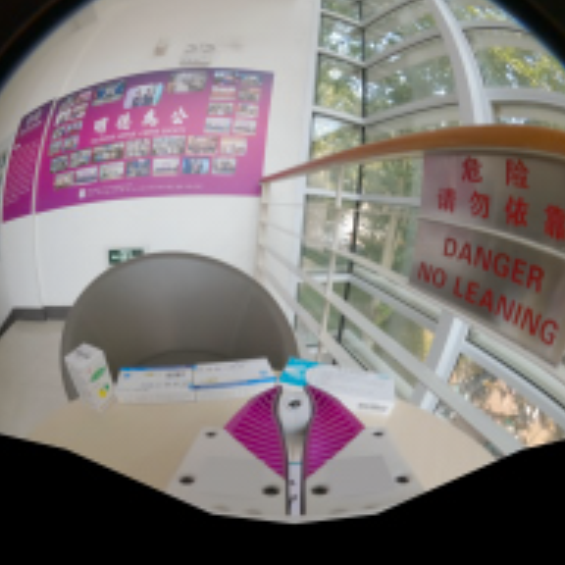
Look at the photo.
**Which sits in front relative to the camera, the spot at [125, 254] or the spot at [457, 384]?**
The spot at [457, 384].

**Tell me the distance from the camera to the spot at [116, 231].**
~1.74 metres.

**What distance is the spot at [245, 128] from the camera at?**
~1.80 metres.

